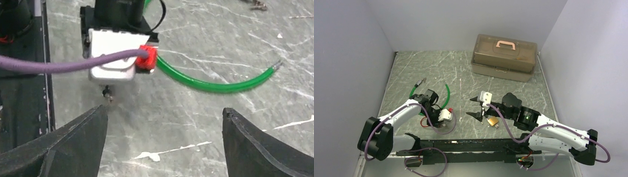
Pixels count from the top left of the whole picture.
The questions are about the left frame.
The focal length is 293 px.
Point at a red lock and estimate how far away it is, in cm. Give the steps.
Pixel: (149, 58)
Endpoints: (144, 70), (148, 45)
Apparent size = sqrt((148 - 144)**2 + (70 - 45)**2) = 25 px
Real size ~ 2.4 cm
Depth = focal length * real size / apparent size = 293 * 2.4 / 25 = 28.1 cm
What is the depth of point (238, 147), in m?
0.11
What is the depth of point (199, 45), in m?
0.53
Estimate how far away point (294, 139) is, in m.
0.47
